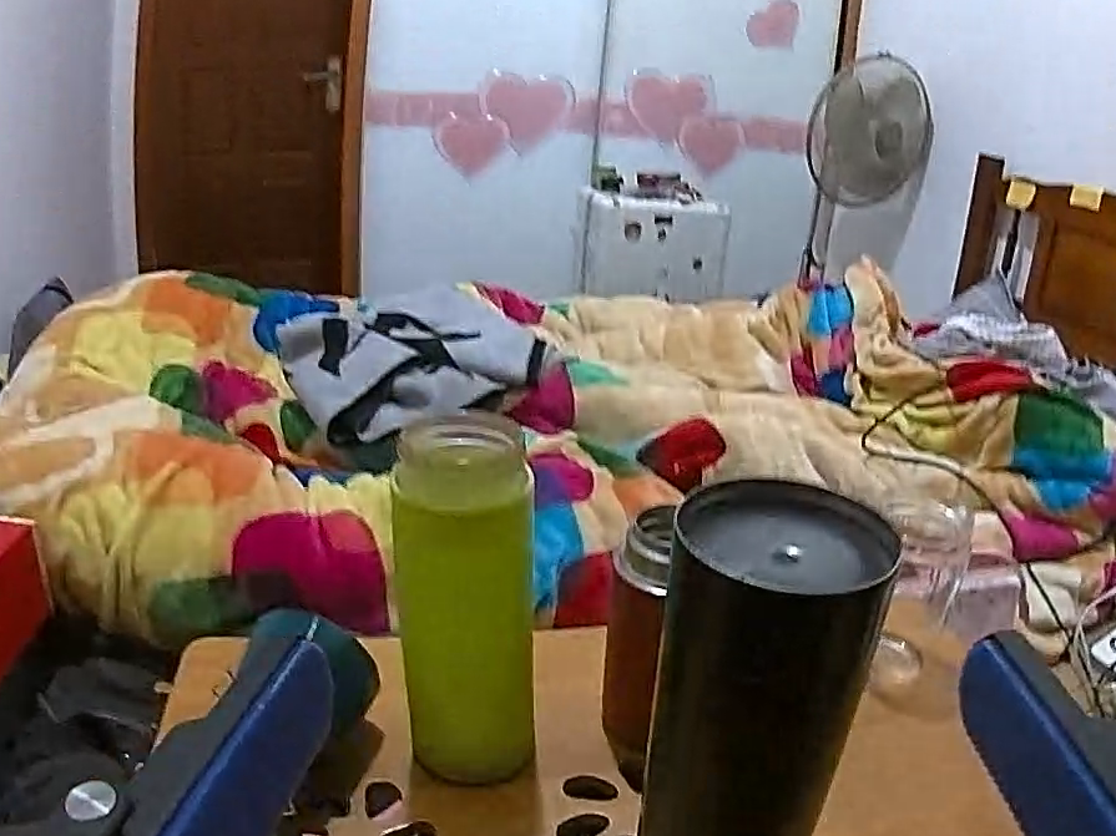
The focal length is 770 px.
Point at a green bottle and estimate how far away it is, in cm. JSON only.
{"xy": [463, 490], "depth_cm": 29.6}
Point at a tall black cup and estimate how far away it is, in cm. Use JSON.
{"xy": [782, 574], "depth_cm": 19.3}
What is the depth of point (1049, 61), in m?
1.478
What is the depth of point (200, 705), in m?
0.363
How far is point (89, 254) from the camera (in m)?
2.120
